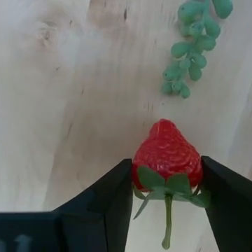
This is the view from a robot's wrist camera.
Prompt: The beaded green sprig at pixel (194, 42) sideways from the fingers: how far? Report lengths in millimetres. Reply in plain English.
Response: The TCP must translate sideways to align with the beaded green sprig at pixel (194, 42), by 13 millimetres to the right.

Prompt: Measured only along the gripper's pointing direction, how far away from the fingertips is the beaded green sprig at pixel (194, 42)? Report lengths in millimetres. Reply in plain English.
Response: Measured along the approach axis, the fingertips are short of the beaded green sprig at pixel (194, 42) by 15 millimetres.

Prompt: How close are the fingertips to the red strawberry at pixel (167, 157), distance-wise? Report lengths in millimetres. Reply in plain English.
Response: The distance from the fingertips to the red strawberry at pixel (167, 157) is 20 millimetres.

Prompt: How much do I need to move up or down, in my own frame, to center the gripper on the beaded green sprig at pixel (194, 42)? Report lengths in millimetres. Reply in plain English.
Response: In end-effector coordinates, the vertical delta from the gripper's pointing axis to the beaded green sprig at pixel (194, 42) is 57 millimetres up.

